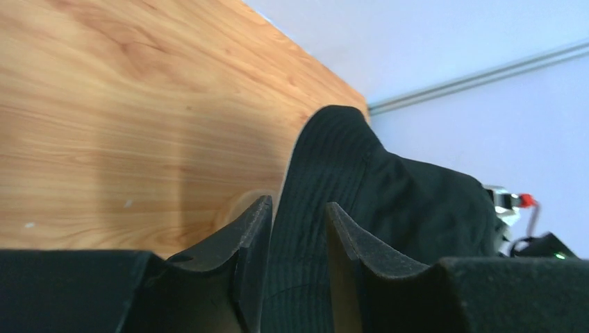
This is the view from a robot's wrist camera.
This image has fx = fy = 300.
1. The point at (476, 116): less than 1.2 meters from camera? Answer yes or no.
yes
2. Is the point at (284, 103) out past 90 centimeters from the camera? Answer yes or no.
no
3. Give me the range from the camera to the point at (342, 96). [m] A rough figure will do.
0.71 meters
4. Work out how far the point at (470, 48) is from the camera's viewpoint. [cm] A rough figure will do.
66 centimeters
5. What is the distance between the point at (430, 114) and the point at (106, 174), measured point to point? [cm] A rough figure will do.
82 centimeters
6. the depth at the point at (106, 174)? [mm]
236 millimeters
